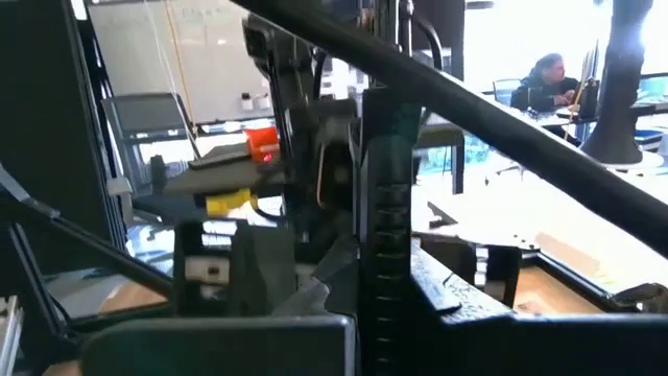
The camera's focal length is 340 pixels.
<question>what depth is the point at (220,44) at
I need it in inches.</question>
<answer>Approx. 88 in.</answer>
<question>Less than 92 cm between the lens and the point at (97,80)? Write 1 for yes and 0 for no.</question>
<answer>0</answer>
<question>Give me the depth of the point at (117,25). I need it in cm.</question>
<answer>Approx. 213 cm.</answer>
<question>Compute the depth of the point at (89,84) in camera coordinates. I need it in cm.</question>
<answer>Approx. 200 cm.</answer>
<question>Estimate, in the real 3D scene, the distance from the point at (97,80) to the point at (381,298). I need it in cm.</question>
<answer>Approx. 276 cm.</answer>
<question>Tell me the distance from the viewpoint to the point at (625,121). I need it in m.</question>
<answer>Approx. 1.50 m.</answer>
